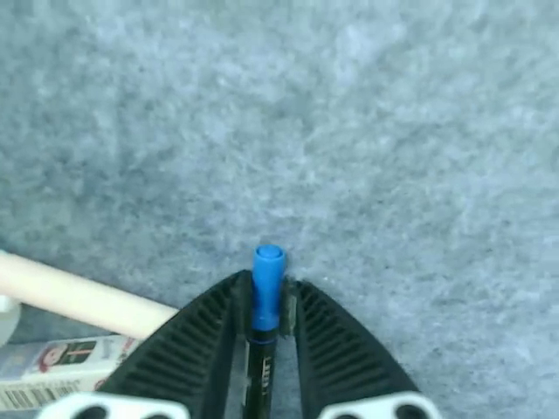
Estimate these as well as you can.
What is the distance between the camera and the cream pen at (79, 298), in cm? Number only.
11.6
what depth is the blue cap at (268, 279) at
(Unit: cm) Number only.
11.3
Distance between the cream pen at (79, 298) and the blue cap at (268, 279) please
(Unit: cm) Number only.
5.6
